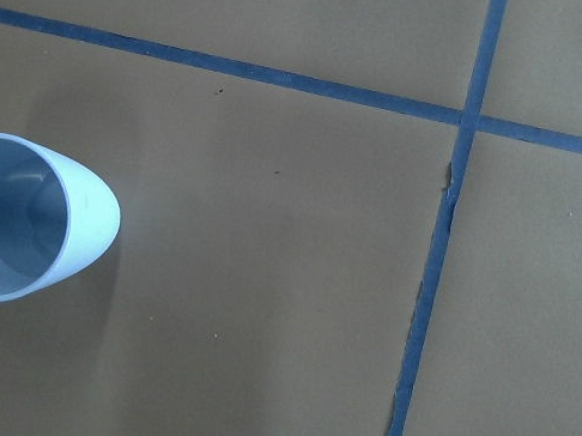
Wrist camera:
camera depth of the cup at (13,217): 33cm.
sensor-to-spot at pixel (478,54) distance: 35cm.
measured depth of the spot at pixel (49,363): 36cm.
the spot at pixel (388,19) depth: 35cm.
the spot at pixel (37,369) distance from viewpoint: 36cm.
the spot at pixel (224,433) depth (from camera): 35cm.
the spot at pixel (377,224) depth estimate: 35cm.
